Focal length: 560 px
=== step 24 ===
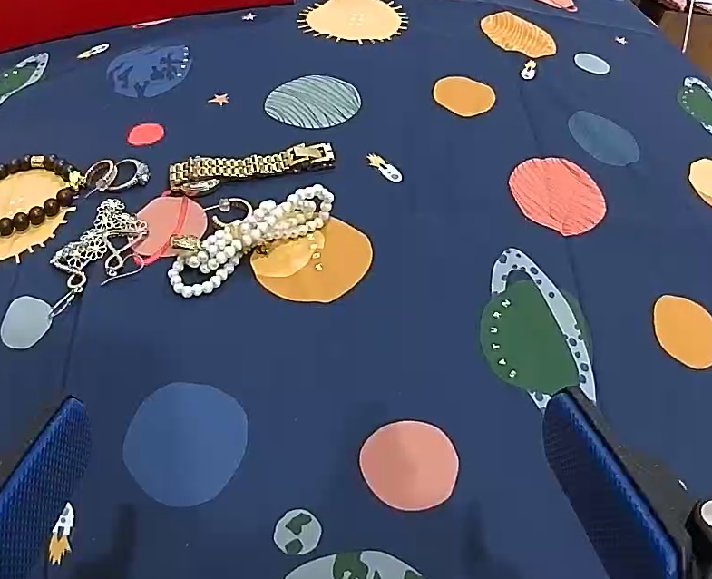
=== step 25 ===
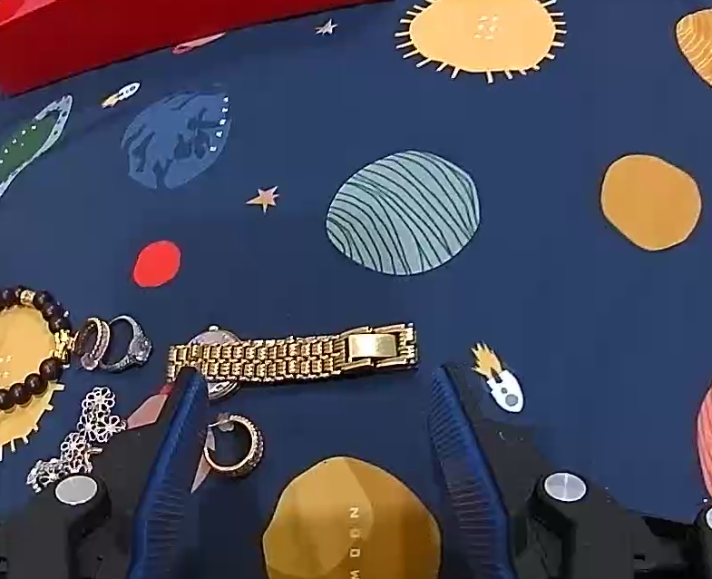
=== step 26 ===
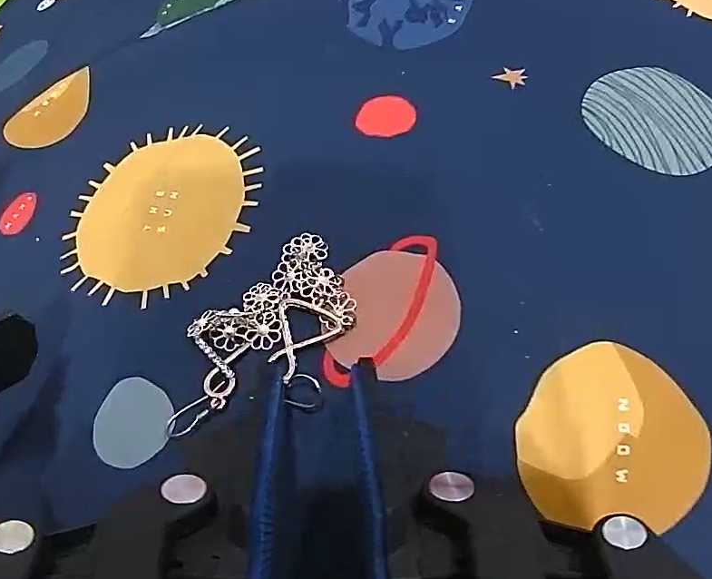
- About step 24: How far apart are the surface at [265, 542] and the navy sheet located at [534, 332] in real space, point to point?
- 11.7 centimeters
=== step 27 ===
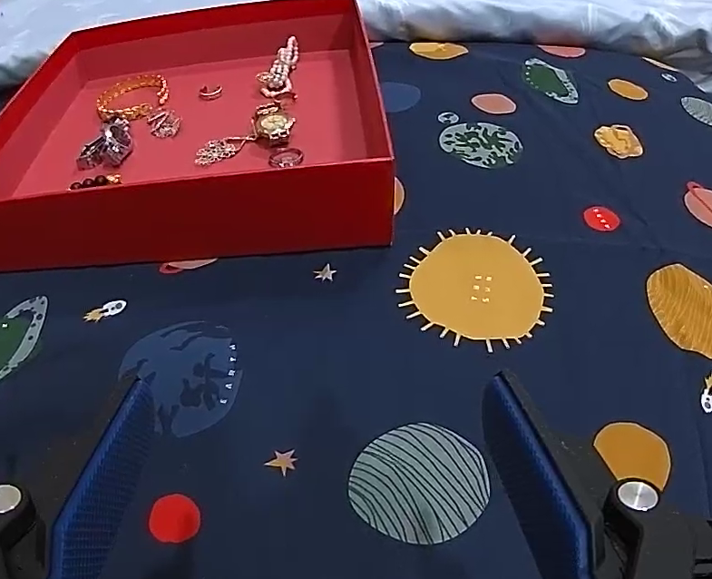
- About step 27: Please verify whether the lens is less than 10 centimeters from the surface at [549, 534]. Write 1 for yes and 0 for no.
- 1
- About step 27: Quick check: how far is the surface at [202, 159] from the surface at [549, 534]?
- 30.0 centimeters
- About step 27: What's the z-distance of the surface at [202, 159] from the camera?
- 32.6 centimeters
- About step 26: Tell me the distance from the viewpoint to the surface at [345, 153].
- 16.7 centimeters
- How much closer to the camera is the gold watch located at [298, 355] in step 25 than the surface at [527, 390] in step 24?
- 2.7 centimeters
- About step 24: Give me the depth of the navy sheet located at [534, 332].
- 19.9 centimeters
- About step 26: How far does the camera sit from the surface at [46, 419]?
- 14.0 centimeters
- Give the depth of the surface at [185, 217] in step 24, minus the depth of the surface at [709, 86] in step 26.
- 7.6 centimeters
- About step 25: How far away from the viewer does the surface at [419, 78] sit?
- 20.4 centimeters
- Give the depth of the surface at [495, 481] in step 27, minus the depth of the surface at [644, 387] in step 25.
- 5.5 centimeters
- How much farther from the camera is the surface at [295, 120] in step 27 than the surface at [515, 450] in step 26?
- 21.5 centimeters
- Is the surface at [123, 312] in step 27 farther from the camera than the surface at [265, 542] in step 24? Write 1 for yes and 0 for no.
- 1
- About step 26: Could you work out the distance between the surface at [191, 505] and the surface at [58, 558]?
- 2.3 centimeters
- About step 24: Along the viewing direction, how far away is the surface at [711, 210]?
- 24.0 centimeters
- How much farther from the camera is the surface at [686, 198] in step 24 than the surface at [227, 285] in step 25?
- 6.5 centimeters
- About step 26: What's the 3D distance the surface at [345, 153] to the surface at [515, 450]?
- 9.9 centimeters
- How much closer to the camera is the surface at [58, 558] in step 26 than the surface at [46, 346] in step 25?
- 11.7 centimeters
